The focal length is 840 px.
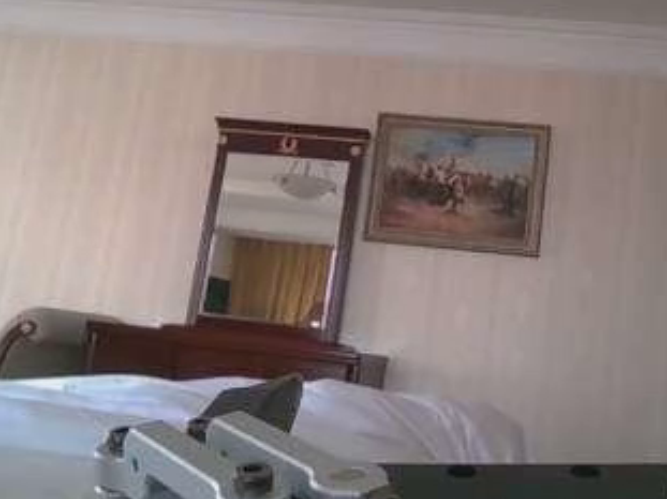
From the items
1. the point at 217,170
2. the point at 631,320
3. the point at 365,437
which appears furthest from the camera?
the point at 217,170

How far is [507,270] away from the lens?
3648mm

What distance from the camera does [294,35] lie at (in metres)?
4.060

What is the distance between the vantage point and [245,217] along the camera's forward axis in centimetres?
397.0

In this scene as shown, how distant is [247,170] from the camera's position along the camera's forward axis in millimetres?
3996

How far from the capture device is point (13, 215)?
14.200 feet

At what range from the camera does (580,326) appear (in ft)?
11.566

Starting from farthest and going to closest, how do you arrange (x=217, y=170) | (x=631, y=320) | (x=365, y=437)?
(x=217, y=170), (x=631, y=320), (x=365, y=437)

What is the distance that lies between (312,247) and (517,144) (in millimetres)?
1040

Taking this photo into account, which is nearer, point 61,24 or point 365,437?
point 365,437

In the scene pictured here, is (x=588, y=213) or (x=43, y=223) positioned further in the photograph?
(x=43, y=223)

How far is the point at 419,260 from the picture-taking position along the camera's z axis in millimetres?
3763

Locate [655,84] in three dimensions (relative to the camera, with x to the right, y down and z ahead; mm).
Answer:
(1437, -740, 3572)

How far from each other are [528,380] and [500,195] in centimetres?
81.7

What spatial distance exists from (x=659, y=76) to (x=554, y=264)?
98.0 centimetres

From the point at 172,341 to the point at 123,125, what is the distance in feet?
4.158

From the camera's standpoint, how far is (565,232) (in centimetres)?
359.9

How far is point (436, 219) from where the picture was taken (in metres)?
3.758

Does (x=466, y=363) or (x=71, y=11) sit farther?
(x=71, y=11)

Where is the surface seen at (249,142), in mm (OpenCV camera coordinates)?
(-378, -505, 4003)

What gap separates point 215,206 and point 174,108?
0.564 meters

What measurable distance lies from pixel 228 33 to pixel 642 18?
6.466 feet

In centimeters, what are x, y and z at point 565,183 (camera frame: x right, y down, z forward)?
(102.8, -29.5, 362.9)
